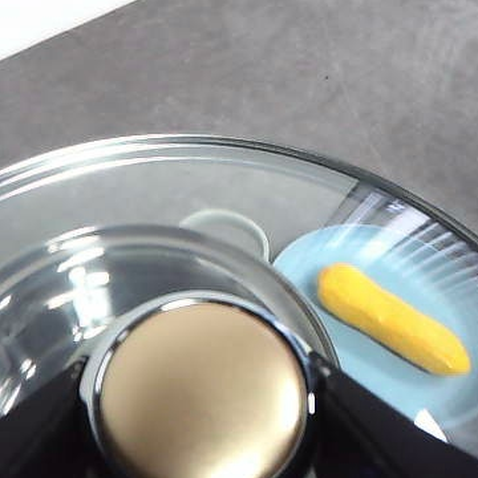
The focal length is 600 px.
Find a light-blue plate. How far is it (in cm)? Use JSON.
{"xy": [409, 267], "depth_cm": 54.5}
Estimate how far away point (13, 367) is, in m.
0.183
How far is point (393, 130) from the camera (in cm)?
67.4
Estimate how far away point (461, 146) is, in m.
0.657
